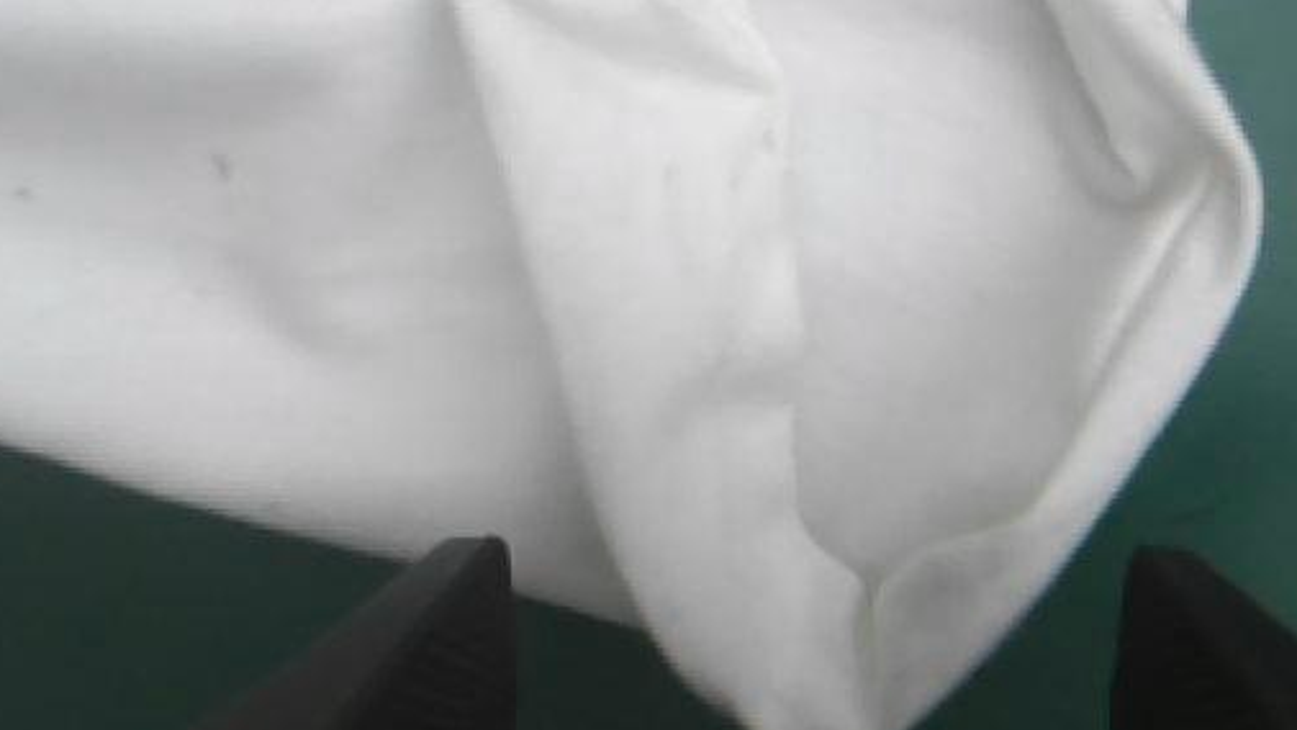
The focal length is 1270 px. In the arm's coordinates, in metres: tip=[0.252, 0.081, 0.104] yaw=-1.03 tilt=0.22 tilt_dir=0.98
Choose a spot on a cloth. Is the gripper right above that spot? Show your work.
Cloth: at (687, 168)
Where the gripper would land: (824, 579)
Error right in the picture: about -0.015 m
Error up in the picture: about 0.044 m
Picture right, in the arm's axes = (cos(yaw), sin(yaw)) = (cos(-1.03), sin(-1.03)) = (0.515, -0.857)
Picture up, in the arm's axes = (-sin(yaw), cos(yaw)) = (0.857, 0.515)
Move = error right * picture right + error up * picture up = -0.015 * (0.515, -0.857) + 0.044 * (0.857, 0.515) = (0.030, 0.036) m
New position = tip + move = (0.252, 0.081) + (0.030, 0.036) = (0.282, 0.117) m
Length of the move = sqrt(0.030^2 + 0.036^2) = 0.047 m
Lined up (within 0.02 m)? 0.047 >= 0.02, so no
